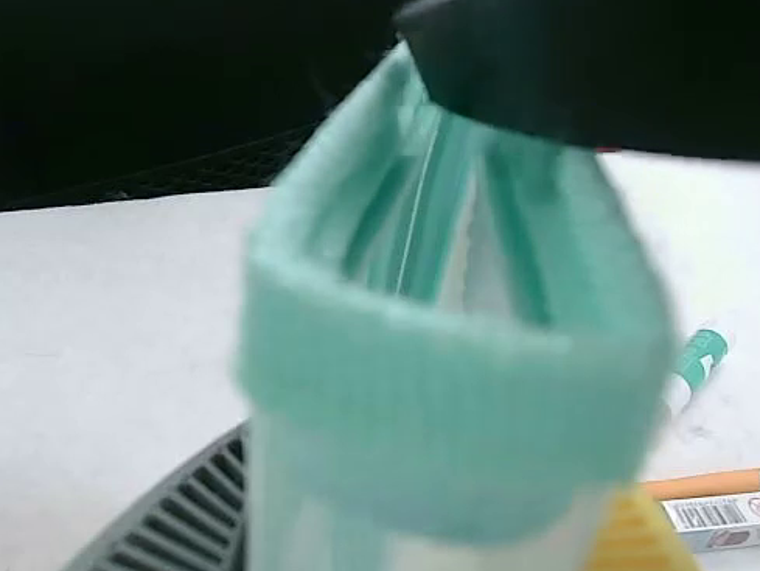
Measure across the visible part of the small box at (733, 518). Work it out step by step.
Physical size ≈ 2.1 cm
Edges: (731, 496), (736, 547)
Apparent size = sqrt((736 - 731)^2 + (547 - 496)^2) = 51 px
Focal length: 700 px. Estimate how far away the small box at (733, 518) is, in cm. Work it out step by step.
Distance = focal length * physical size / apparent size = 700 * 2.1 / 51 = 28.8 cm
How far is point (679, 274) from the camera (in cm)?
47.2
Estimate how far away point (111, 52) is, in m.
0.587
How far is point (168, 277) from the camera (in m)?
0.439
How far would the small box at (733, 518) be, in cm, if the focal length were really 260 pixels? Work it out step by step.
Distance = focal length * physical size / apparent size = 260 * 2.1 / 51 = 10.7 cm
